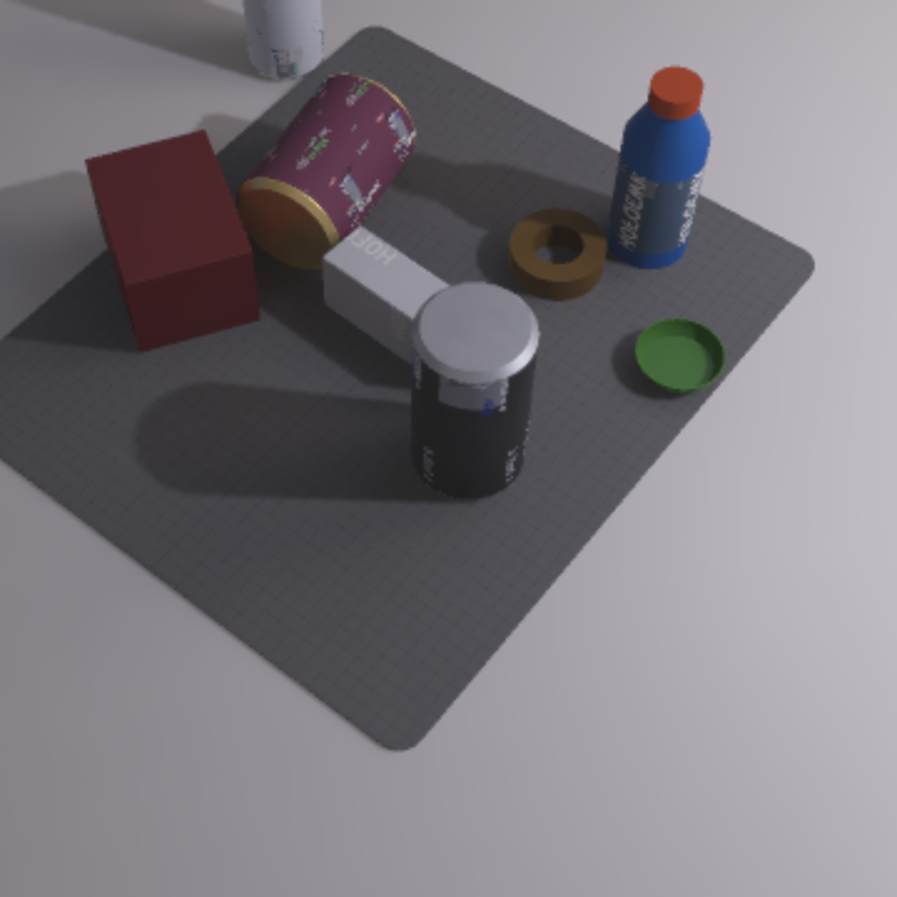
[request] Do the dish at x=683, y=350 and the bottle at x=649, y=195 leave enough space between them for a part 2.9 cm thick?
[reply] yes
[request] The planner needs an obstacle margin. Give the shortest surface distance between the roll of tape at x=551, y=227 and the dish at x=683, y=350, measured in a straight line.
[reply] ~5.0 cm
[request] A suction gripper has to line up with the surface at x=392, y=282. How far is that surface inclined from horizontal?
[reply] ~0°
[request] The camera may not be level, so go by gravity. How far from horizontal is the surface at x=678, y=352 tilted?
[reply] ~0°
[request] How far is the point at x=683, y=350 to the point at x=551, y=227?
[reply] ~11.6 cm
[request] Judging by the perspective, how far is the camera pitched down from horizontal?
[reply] ~56°
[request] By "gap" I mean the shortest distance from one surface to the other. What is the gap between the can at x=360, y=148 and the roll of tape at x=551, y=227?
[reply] ~8.4 cm
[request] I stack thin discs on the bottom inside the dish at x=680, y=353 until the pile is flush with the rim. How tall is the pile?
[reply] ~1.0 cm
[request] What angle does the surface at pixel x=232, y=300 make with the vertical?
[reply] ~0°
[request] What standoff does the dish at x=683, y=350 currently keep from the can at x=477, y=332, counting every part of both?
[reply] ~8.3 cm
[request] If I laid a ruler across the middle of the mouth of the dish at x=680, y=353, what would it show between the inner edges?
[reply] ~5.1 cm
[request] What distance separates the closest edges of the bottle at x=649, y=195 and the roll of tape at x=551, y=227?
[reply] ~0.7 cm
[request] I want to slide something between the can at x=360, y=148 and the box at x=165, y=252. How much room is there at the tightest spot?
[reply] ~0.6 cm
